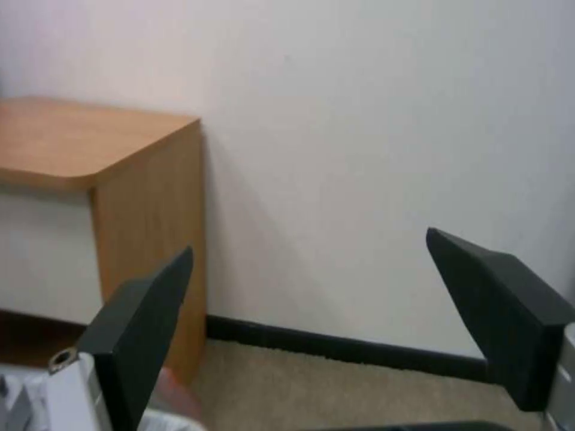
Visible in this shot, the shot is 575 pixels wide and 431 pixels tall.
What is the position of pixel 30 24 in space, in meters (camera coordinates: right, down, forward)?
(-0.535, -0.296, 0.600)

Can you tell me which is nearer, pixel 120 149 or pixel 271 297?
pixel 120 149

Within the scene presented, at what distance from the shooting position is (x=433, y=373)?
0.748 m

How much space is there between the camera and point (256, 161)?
0.637m

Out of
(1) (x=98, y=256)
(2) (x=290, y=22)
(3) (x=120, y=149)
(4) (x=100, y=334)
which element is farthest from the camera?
(2) (x=290, y=22)

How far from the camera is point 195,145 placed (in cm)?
59.7

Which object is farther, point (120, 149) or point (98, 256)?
point (120, 149)

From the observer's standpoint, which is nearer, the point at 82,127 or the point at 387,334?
the point at 82,127

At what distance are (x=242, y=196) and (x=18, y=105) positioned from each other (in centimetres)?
43.9

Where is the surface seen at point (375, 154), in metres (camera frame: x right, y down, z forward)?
(0.180, -0.096, 0.605)

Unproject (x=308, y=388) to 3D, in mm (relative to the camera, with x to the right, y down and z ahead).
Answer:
(46, 311, 698)

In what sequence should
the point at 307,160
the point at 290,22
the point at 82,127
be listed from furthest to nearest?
the point at 307,160 → the point at 290,22 → the point at 82,127

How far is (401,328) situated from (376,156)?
33.8cm

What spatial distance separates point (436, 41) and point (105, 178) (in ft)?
1.853

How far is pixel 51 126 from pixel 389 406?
0.784 m

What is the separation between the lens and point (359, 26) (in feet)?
1.778

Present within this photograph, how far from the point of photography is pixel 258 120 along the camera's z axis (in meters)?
0.611

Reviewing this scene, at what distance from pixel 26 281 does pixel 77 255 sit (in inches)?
3.43

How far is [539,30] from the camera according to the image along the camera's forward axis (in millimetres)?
514

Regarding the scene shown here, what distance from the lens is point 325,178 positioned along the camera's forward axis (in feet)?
2.072

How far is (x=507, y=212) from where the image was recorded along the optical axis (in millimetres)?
612

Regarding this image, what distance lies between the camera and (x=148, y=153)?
0.427 metres

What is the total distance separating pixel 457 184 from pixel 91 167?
640 mm
